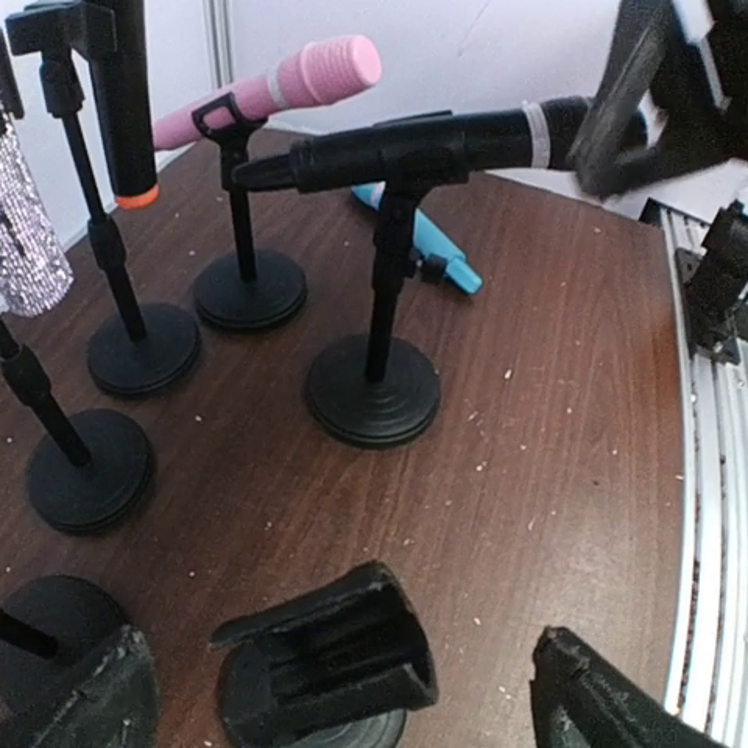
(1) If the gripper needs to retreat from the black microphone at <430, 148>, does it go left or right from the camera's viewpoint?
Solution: left
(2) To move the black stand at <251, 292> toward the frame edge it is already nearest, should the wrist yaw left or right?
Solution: right
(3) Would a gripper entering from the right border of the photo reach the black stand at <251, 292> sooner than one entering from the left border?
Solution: no
